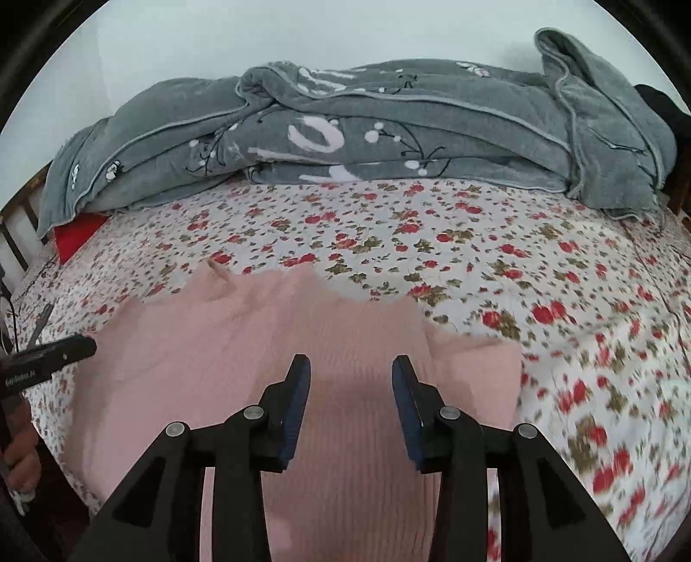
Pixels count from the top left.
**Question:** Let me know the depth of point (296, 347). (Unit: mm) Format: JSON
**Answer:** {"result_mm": 186}

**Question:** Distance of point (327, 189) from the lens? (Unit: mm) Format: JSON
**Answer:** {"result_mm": 406}

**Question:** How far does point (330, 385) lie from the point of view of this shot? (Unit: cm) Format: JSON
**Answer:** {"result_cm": 16}

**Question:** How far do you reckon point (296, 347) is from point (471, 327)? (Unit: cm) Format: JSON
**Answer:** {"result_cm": 13}

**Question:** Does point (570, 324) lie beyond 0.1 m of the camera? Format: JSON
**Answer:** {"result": true}

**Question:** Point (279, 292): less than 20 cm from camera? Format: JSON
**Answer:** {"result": false}

